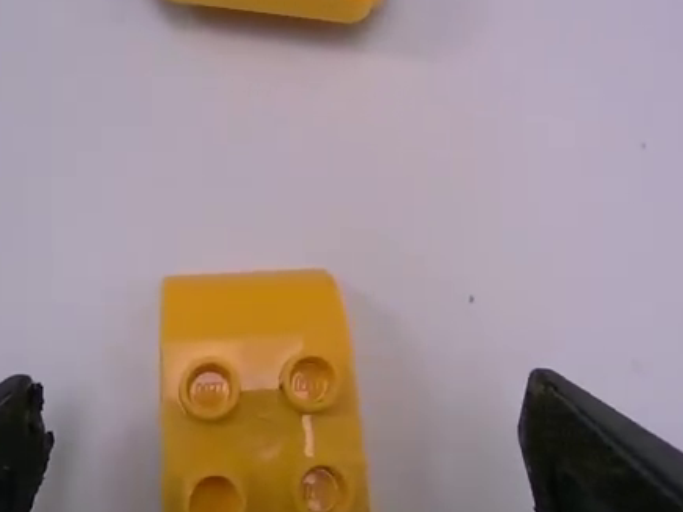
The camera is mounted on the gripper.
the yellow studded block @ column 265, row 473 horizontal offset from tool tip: left 0.1 in
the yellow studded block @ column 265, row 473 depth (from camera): 3.6 in
